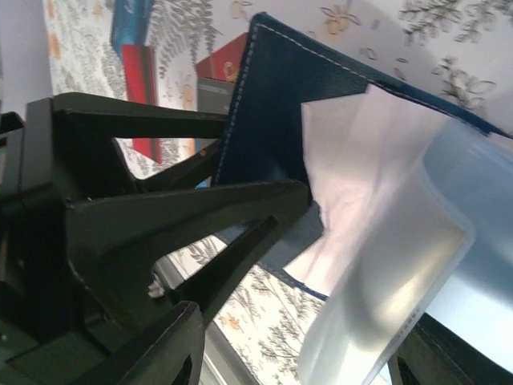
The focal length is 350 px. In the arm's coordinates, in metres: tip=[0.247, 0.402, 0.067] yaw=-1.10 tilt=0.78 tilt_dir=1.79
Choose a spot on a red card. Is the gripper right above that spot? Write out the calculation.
Red card: at (138, 54)
Where the gripper would land: (331, 297)
Offset right in the picture ≈ -0.214 m
Offset up in the picture ≈ 0.094 m
Picture right, in the arm's axes = (cos(yaw), sin(yaw)) = (cos(-1.10), sin(-1.10)) = (0.454, -0.891)
Picture up, in the arm's axes = (-sin(yaw), cos(yaw)) = (0.891, 0.454)
Move = offset right × picture right + offset up × picture up = -0.214 × (0.454, -0.891) + 0.094 × (0.891, 0.454) = (-0.013, 0.233) m
Target = tip + move = (0.247, 0.402) + (-0.013, 0.233) = (0.234, 0.635) m
Length of the move = √((-0.013)² + 0.233²) = 0.233 m
Lined up (within 0.02 m)? 0.233 ≥ 0.02, so no
